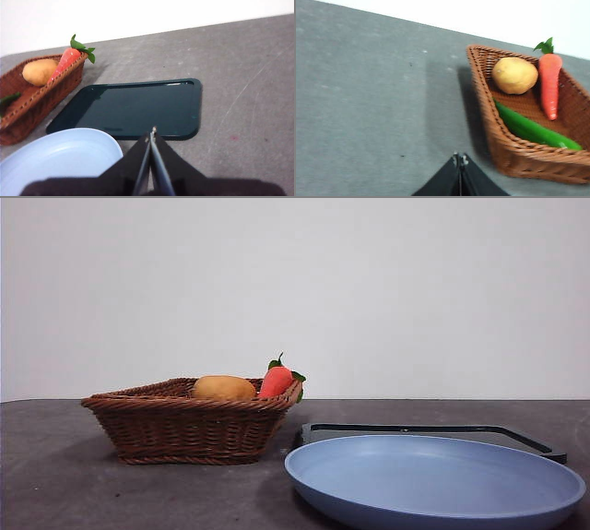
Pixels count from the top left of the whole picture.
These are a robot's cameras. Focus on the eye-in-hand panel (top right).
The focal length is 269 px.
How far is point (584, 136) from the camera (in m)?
0.39
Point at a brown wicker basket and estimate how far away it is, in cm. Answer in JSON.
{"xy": [515, 152], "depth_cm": 26.1}
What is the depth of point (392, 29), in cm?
63.1
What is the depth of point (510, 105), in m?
0.44
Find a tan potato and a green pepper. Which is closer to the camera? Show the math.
Tan potato: pixel (514, 74), depth ≈ 43.7 cm
Green pepper: pixel (536, 131), depth ≈ 34.0 cm
Comparison: 34.0 < 43.7
Closer: green pepper
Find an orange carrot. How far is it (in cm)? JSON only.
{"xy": [550, 84], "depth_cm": 46.0}
